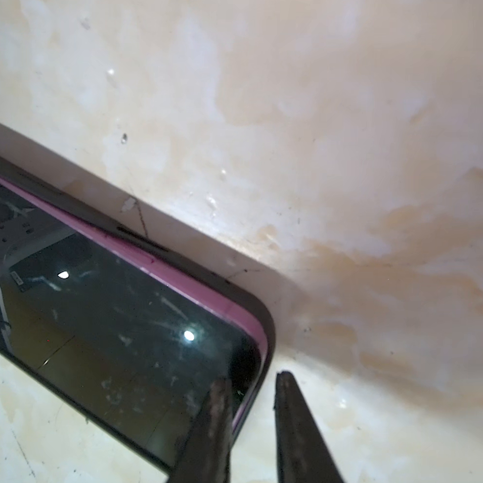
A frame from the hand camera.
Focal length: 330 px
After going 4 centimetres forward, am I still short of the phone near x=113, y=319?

no

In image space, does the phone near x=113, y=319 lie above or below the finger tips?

The phone near x=113, y=319 appears above the finger tips in the picture.

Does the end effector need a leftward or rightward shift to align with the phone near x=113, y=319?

Should be left.

